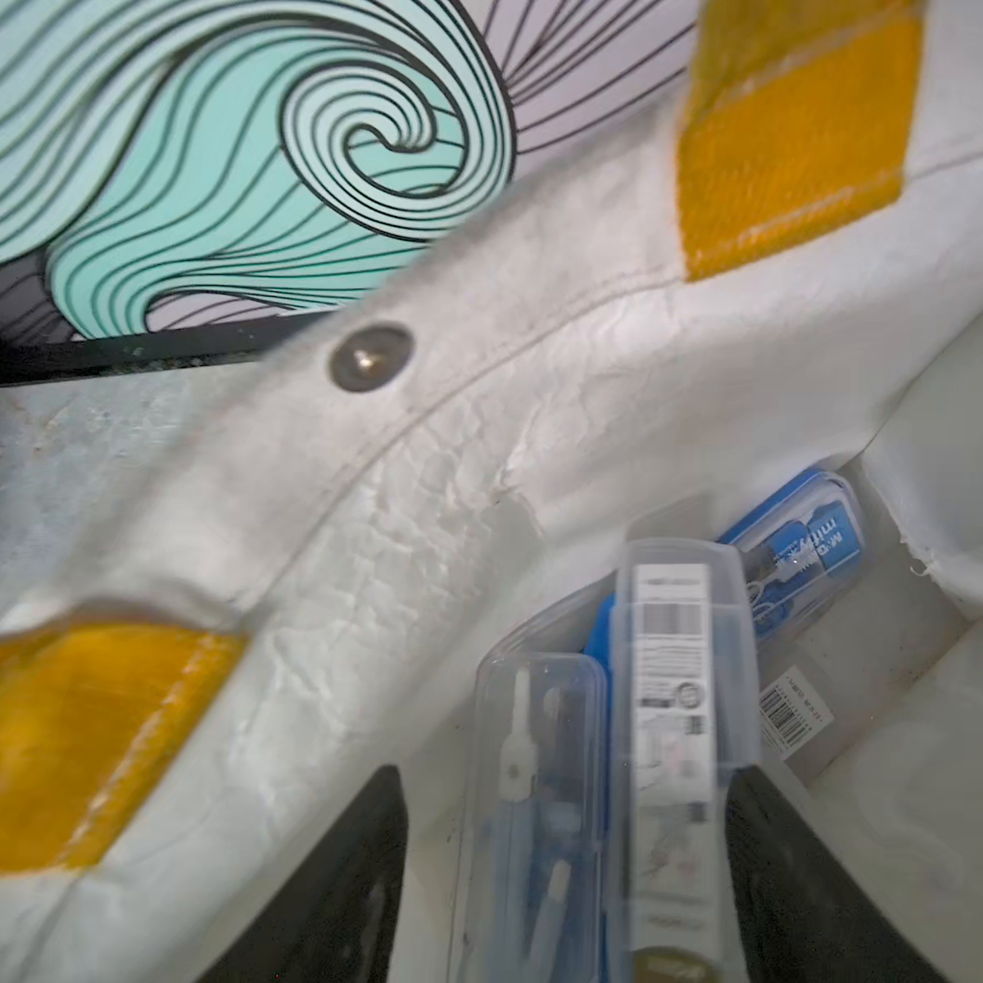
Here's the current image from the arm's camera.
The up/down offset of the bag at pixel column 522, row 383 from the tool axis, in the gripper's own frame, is 6 cm up.
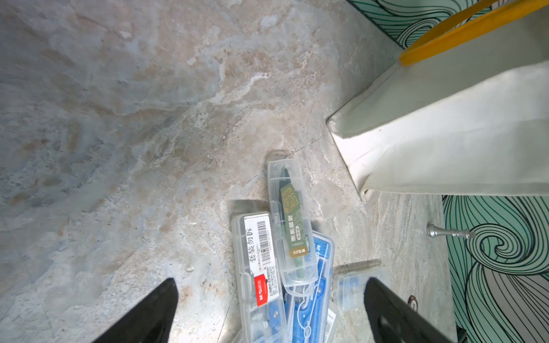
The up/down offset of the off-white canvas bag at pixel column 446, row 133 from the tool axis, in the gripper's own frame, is 3 cm up.
